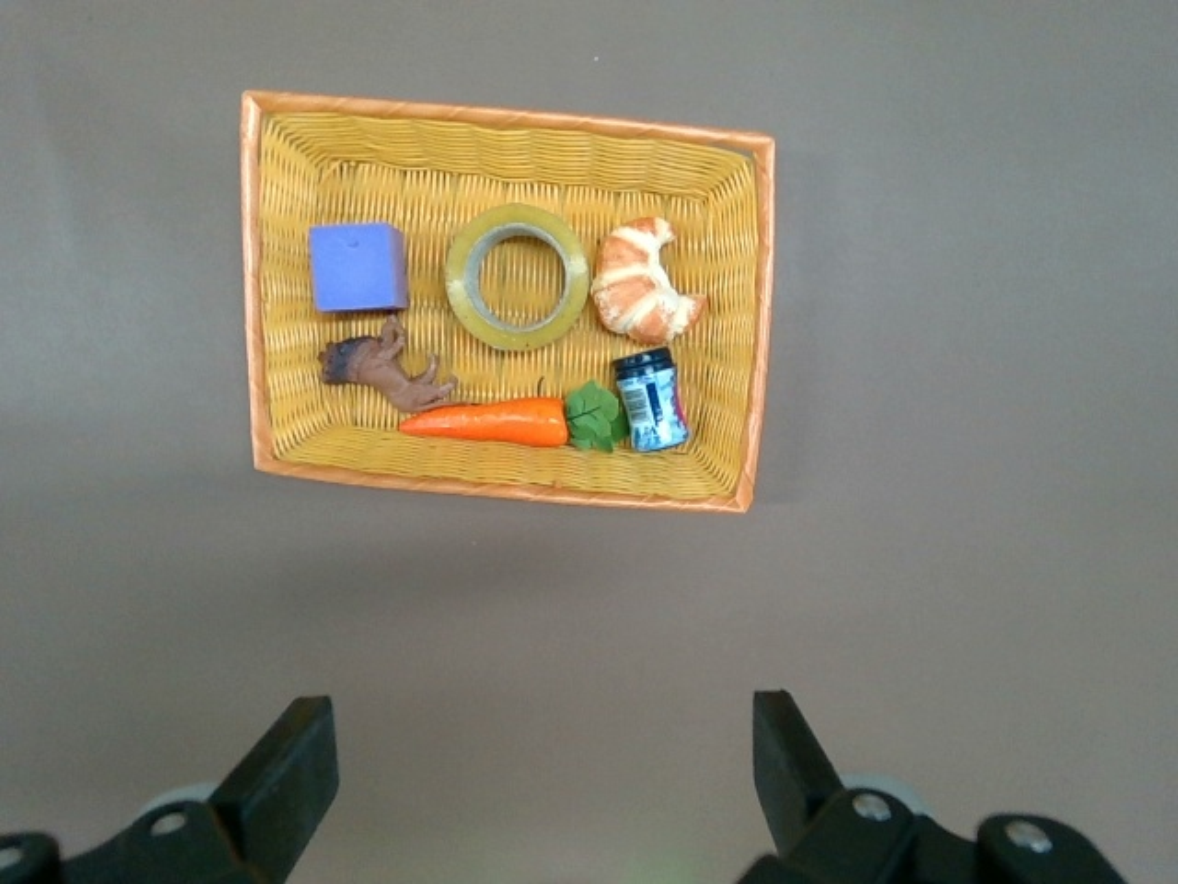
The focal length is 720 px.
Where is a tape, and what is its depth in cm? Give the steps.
Position in the image: (518, 220)
Endpoints: (518, 205), (518, 348)
Size in the image = 348 - 205 = 143 px
Physical size: about 11.2 cm
Distance = focal length * physical size / size in the image = 720 * 11.2 / 143 = 56.4 cm
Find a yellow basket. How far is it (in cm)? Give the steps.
Position in the image: (324, 161)
Endpoints: (246, 284), (767, 323)
Size in the image = sqrt((767 - 246)^2 + (323 - 284)^2) = 522 px
Physical size: about 39.6 cm
Distance = focal length * physical size / size in the image = 720 * 39.6 / 522 = 54.6 cm
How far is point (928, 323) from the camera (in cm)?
60.9
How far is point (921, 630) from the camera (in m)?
0.645
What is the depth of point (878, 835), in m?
0.098
